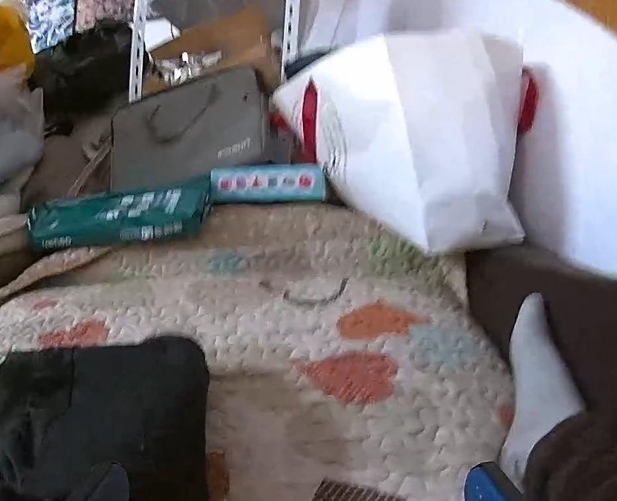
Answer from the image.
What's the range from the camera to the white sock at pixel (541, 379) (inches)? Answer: 12.4 in
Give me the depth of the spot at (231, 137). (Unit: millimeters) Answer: 784 mm
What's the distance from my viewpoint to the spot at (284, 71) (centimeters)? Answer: 71.1 cm
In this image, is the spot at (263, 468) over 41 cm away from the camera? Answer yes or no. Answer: no
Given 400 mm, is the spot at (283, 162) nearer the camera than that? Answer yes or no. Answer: no
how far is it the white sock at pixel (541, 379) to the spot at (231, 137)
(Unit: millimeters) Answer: 680 mm
